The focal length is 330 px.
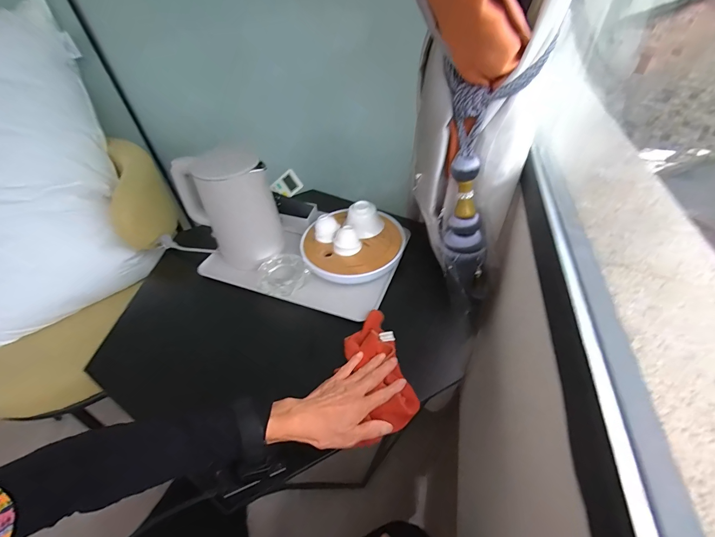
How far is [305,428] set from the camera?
1.255 ft

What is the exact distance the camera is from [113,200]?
91.5 cm

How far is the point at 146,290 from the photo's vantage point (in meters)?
0.733

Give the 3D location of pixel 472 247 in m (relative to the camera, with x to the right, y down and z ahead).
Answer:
(0.191, -0.035, 0.541)

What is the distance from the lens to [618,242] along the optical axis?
1.335 feet

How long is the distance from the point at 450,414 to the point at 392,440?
19.2cm

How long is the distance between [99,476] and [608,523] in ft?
1.371

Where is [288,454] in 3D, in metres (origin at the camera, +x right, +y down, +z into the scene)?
(-0.085, 0.227, 0.399)

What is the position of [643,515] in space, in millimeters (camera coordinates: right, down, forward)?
(161, 139, 185)

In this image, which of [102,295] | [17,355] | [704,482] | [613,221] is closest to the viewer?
[704,482]

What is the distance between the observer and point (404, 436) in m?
0.989

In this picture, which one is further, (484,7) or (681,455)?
(484,7)

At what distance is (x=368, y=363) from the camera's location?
495 millimetres

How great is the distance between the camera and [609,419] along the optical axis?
0.223m

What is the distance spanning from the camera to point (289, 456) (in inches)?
15.78

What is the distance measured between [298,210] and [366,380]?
0.478 metres

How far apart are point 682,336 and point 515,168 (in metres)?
0.293

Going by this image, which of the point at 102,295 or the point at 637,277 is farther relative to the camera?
the point at 102,295

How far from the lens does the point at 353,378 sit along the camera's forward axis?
1.532ft

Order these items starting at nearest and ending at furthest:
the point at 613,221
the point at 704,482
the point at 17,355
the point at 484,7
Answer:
the point at 704,482
the point at 484,7
the point at 613,221
the point at 17,355

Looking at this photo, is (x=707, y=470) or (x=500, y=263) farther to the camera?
(x=500, y=263)

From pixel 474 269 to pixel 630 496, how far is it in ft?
1.339

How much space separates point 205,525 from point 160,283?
54.5 cm
